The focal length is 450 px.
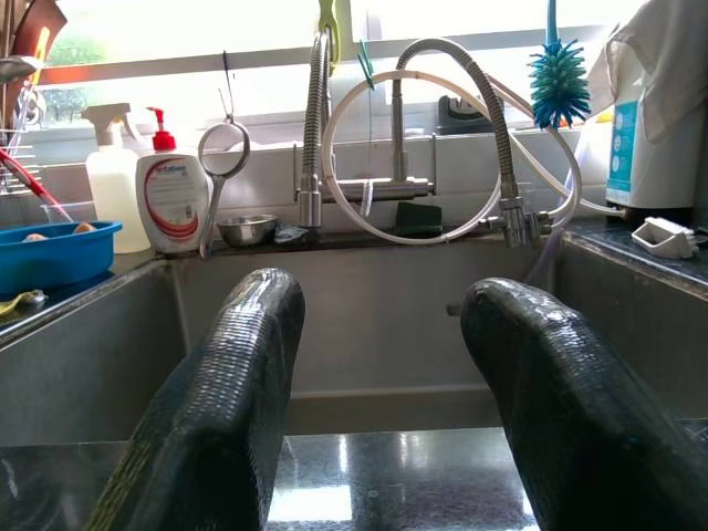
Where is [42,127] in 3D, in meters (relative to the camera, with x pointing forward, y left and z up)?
(0.655, 0.468, 0.200)

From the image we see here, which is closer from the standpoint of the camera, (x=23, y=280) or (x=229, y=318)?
(x=229, y=318)

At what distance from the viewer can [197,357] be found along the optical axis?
0.06 metres

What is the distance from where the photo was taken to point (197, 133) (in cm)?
62.4

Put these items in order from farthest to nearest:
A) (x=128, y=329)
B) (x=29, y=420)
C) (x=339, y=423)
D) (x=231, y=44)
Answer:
(x=231, y=44) → (x=339, y=423) → (x=128, y=329) → (x=29, y=420)

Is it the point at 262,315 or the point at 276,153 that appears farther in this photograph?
the point at 276,153

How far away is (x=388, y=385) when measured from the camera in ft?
2.10

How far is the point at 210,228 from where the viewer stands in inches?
23.92

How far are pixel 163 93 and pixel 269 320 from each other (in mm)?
668

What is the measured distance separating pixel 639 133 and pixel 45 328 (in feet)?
2.04

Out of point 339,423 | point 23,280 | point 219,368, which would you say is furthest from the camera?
point 339,423

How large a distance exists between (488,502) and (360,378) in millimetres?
507

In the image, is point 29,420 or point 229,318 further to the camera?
point 29,420

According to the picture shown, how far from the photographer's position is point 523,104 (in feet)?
1.58

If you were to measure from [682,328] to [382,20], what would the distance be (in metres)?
0.58

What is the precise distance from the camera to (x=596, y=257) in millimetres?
479

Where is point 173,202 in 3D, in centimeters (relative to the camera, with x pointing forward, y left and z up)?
(59.3, 24.7, 8.0)

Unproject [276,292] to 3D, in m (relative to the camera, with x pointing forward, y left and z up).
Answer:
(0.087, 0.016, -0.006)

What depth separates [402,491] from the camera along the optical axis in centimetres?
15.2

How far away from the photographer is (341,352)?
63.2 cm

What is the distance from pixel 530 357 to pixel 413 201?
0.58 meters

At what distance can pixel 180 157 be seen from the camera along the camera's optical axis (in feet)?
1.93

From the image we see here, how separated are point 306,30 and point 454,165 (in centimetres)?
29.4
